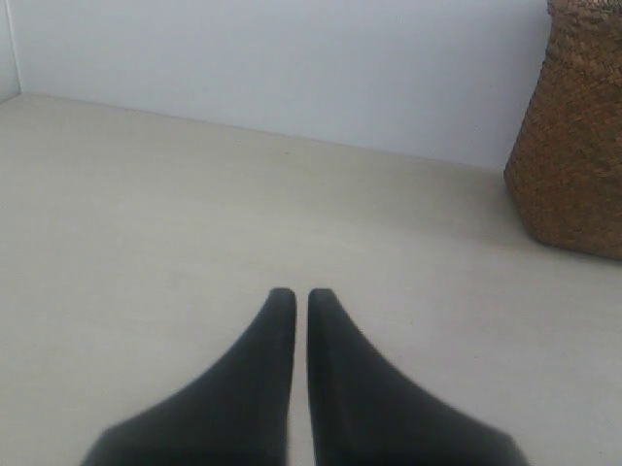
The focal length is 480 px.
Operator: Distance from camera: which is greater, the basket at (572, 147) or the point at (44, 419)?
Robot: the basket at (572, 147)
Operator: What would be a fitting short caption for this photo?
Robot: Gripper over a bare pale surface
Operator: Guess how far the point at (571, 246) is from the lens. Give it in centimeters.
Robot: 50.6 centimetres
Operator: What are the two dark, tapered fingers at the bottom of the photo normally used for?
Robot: They are normally used for gripping and picking up objects.
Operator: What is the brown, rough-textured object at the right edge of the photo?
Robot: It looks like a woven basket or a similar container.
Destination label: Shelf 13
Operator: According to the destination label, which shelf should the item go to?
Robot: Shelf 13
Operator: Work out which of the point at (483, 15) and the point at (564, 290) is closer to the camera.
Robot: the point at (564, 290)
